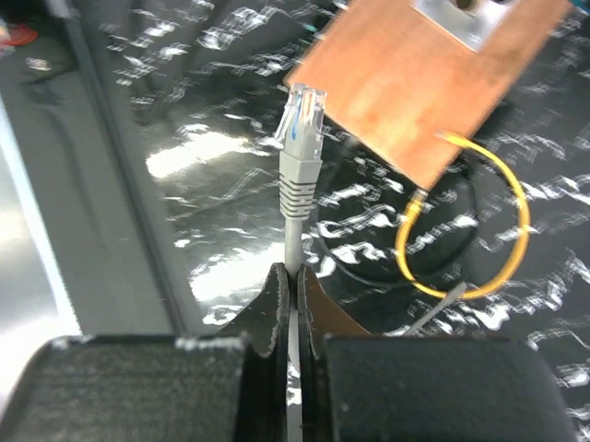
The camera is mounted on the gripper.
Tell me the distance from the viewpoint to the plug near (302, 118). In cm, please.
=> 10.9 cm
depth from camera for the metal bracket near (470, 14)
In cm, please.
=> 44.4 cm
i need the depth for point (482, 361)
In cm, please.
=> 3.3 cm
